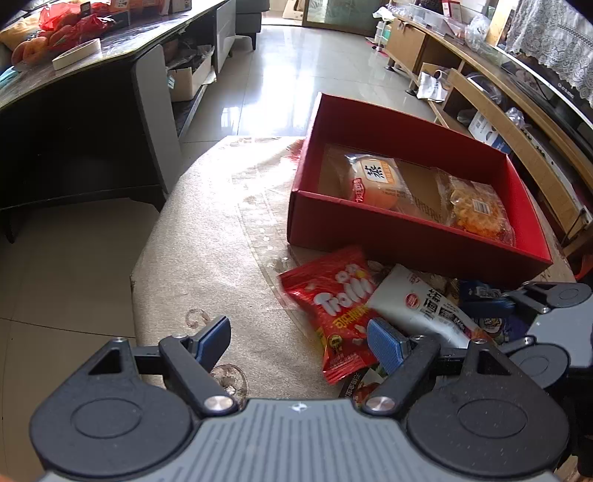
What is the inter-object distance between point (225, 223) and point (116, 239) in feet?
1.373

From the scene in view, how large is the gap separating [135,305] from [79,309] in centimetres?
37.6

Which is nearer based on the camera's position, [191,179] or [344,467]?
[344,467]

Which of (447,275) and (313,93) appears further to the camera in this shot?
(313,93)

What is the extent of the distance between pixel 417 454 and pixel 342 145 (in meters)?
0.347

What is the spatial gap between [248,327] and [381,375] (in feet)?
0.358

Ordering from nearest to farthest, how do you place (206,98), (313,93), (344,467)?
(344,467) < (206,98) < (313,93)

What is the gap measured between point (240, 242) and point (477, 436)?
0.765 feet

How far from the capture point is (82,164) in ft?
1.171

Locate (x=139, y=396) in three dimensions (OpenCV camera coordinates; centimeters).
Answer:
(-4.1, 3.5, 5.5)

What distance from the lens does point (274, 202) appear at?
275 millimetres

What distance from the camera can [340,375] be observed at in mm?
180

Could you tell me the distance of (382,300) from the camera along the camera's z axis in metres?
0.196

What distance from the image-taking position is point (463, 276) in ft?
0.807

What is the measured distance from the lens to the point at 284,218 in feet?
0.876

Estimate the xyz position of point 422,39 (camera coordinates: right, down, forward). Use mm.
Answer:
(565, -997, 870)

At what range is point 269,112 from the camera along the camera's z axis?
33.49 inches

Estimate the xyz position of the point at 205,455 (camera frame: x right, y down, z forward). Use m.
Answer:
(-0.018, 0.039, 0.041)

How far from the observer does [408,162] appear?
1.096ft

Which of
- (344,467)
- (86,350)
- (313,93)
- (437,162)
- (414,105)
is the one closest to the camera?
(344,467)

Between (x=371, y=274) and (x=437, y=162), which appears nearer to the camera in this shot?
(x=371, y=274)

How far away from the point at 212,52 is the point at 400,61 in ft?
3.254

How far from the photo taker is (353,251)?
231 millimetres
